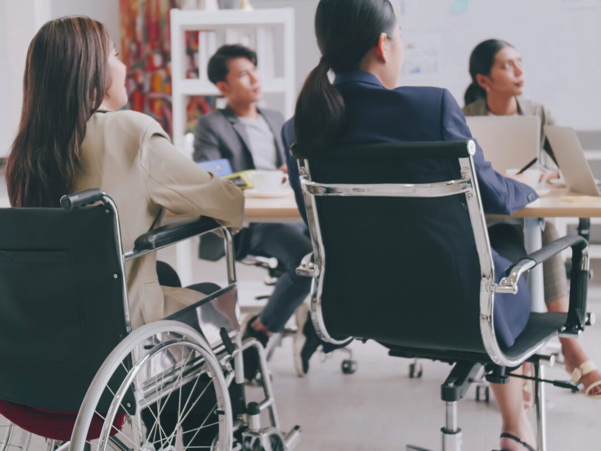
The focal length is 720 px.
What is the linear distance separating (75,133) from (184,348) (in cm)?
46

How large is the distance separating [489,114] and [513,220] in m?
0.99

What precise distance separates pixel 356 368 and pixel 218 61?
1.41 m

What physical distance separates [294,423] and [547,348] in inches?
39.3

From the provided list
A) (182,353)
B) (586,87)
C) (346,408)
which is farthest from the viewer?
(586,87)

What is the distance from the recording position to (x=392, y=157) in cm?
126

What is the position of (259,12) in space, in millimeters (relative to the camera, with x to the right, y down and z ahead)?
(-200, -1048, 3548)

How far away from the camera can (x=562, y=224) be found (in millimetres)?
3696

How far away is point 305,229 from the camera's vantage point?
104 inches

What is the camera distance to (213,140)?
2978 mm

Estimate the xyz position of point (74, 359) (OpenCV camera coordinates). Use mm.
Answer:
(-383, 226, 1209)

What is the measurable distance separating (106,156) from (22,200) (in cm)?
19

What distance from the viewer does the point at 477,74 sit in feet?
9.29

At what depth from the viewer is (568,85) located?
12.5 ft

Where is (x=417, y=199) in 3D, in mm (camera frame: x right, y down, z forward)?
(206, -45, 1286)

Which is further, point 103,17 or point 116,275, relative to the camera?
point 103,17

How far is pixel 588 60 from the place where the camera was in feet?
12.4

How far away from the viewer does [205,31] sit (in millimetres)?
3755

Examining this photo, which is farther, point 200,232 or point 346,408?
point 346,408

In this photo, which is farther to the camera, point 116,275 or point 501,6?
point 501,6

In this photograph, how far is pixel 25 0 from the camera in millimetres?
4949

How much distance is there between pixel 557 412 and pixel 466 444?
1.25 feet

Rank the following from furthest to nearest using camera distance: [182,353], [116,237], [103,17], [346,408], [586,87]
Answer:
[103,17] → [586,87] → [346,408] → [182,353] → [116,237]
